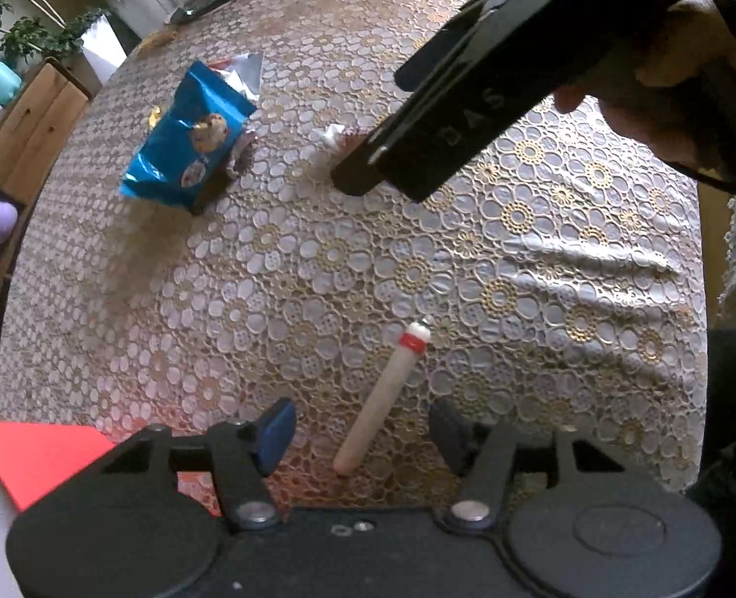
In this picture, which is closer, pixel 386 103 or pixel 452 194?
pixel 452 194

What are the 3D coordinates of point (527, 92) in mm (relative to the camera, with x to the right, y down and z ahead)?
(42, -55, 79)

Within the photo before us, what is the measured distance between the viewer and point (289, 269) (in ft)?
0.670

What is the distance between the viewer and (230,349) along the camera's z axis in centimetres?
19.9

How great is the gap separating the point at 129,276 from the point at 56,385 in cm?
13.2

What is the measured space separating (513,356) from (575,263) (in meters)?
0.062

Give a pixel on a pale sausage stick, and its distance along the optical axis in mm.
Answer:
[380,401], 168 mm

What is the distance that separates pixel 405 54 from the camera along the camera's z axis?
23.9cm

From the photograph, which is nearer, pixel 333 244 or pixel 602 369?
pixel 602 369

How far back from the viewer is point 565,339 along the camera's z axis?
16.3cm

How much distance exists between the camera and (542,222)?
7.19 inches

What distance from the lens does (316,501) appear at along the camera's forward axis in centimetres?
16.7

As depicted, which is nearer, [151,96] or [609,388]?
[609,388]

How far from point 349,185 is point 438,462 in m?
0.135

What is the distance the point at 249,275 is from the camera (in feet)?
0.685

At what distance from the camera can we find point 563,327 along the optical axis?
0.541 feet

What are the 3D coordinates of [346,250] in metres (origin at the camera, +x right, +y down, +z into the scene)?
(-0.012, -0.027, 0.200)

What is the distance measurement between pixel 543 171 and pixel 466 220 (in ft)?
0.200
